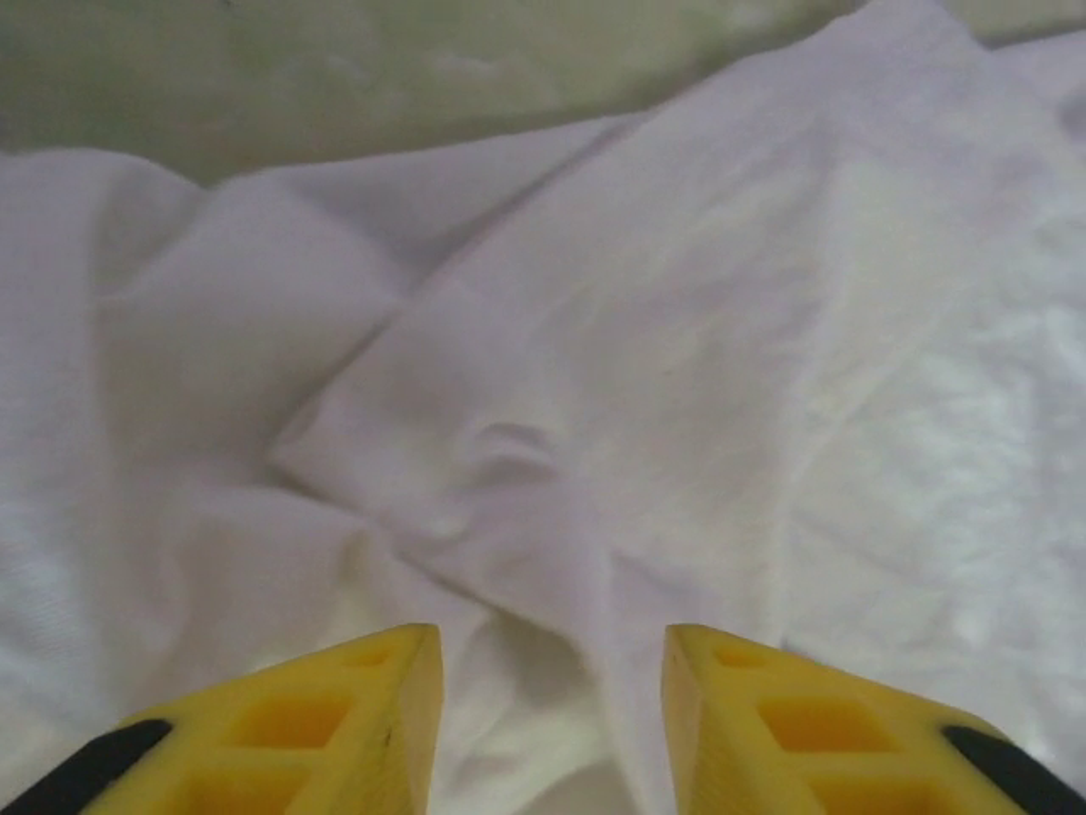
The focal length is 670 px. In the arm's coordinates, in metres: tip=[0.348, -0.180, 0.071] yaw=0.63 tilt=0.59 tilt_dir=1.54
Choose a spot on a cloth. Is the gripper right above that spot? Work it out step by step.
Cloth: at (725, 357)
Spot straight below the gripper: (457, 528)
Gap right in the image: about 0.068 m
Gap up in the image: about 0.039 m
Image right, in the arm's axes = (cos(yaw), sin(yaw)) = (cos(0.63), sin(0.63)) = (0.808, 0.589)
Image up, in the arm's axes = (-sin(yaw), cos(yaw)) = (-0.589, 0.808)
Move = gap right * image right + gap up * image up = 0.068 * (0.808, 0.589) + 0.039 * (-0.589, 0.808) = (0.032, 0.072) m
Target = tip + move = (0.348, -0.180) + (0.032, 0.072) = (0.380, -0.108) m
Distance to move = sqrt(0.032^2 + 0.072^2) = 0.079 m
Lined up (within 0.02 m)? 0.079 >= 0.02, so no
